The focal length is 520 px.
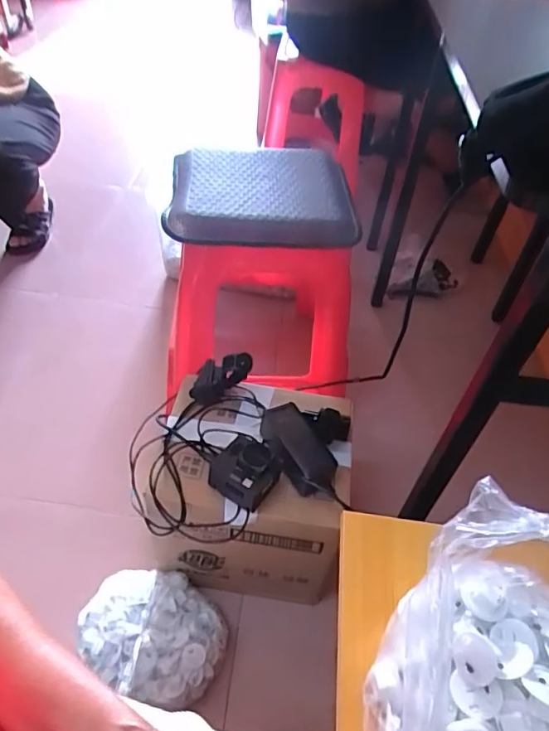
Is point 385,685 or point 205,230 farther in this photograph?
point 205,230

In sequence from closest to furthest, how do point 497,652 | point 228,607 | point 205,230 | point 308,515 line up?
point 497,652 < point 308,515 < point 205,230 < point 228,607

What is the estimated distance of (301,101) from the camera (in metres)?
1.832

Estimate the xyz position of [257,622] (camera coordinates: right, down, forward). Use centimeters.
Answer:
(-3.0, 45.2, 92.1)

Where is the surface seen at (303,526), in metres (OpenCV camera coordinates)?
(0.039, 0.220, 0.711)

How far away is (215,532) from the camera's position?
2.482 feet

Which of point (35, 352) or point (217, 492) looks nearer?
point (217, 492)

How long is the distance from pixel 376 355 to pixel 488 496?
49.07 inches

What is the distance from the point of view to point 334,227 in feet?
2.835

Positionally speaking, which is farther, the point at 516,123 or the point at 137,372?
the point at 137,372

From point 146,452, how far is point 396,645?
48.9cm

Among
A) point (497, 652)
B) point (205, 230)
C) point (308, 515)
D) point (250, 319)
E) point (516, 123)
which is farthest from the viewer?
point (250, 319)

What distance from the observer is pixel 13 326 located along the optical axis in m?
1.479

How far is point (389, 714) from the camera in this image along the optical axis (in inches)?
13.86

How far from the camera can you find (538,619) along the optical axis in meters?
0.386

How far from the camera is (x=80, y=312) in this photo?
57.73 inches

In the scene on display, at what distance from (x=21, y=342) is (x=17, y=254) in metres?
0.276

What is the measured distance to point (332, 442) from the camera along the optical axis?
77.6 cm

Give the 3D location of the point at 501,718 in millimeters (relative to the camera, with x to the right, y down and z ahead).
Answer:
(147, 229, 338)

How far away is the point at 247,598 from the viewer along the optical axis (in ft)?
3.045

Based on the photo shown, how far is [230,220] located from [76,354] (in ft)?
2.691

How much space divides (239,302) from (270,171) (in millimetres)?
636

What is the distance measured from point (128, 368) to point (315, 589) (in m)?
0.838
